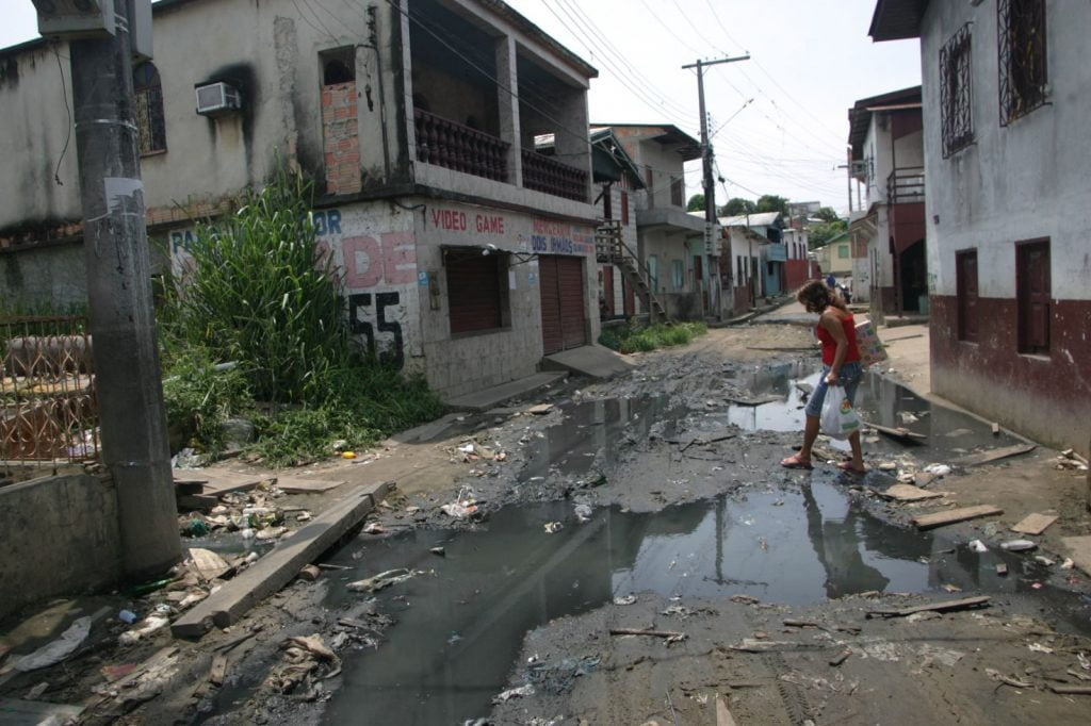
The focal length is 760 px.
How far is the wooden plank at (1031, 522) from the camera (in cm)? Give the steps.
Opposite edges: (1011, 529), (1057, 516)
True size ≈ 33.2 cm
Size in the image = √((1057 - 1011)² + (529 - 516)²) = 48 px
Depth = focal length × true size / size in the image = 760 × 33.2 / 48 = 525.7 cm
